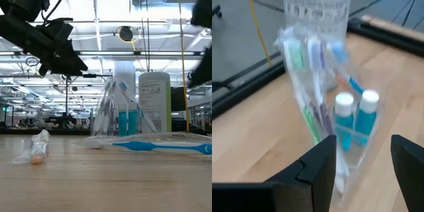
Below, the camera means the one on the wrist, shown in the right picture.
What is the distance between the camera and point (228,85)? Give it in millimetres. 1373mm
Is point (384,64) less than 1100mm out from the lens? yes
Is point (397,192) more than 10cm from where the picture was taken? yes
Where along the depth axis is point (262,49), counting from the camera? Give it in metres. 2.20m
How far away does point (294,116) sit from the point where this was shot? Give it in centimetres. 35cm
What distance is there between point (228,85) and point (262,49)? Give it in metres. 0.95m
